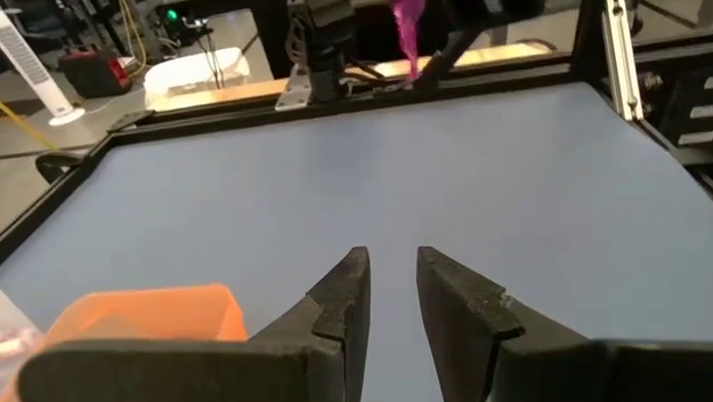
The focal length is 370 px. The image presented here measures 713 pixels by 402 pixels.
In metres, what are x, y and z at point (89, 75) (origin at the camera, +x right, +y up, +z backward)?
(-2.614, 1.223, -3.614)

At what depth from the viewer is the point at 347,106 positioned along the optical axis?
0.550 metres

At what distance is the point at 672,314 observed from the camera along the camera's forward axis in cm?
24.2

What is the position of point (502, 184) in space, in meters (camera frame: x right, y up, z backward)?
(0.147, 0.017, -0.372)

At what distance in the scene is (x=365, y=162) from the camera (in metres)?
0.447

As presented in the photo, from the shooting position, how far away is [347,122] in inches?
21.05

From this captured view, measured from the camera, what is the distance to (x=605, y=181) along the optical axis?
0.350 meters

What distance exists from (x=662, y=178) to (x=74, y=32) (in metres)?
5.148

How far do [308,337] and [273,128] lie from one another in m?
0.535

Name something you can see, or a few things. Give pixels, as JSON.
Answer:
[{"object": "packet", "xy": [406, 24]}]

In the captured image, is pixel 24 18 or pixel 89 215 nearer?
pixel 89 215

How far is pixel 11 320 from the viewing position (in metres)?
0.295

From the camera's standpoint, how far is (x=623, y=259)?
280 mm

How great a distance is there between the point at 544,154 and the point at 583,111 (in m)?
0.109

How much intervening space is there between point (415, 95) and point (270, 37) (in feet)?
3.521

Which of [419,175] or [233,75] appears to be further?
[233,75]

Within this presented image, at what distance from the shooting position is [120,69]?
373.2 cm
